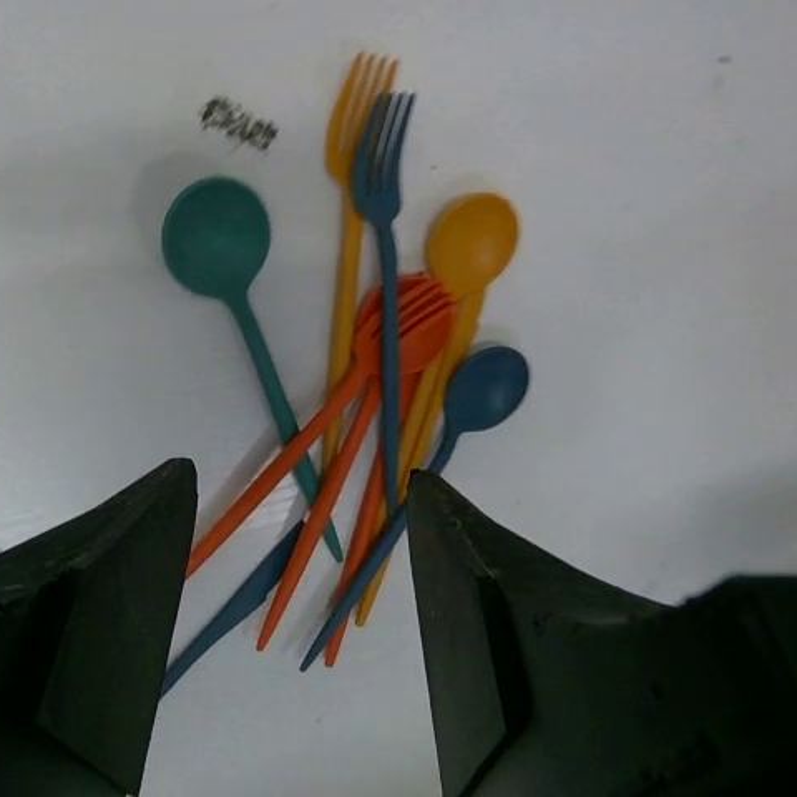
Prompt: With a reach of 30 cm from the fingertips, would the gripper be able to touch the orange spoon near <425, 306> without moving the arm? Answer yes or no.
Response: yes

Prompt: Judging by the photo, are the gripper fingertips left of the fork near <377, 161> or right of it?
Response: left

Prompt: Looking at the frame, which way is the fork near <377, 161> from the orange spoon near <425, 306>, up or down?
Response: up

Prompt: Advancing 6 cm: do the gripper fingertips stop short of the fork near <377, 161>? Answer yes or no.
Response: yes

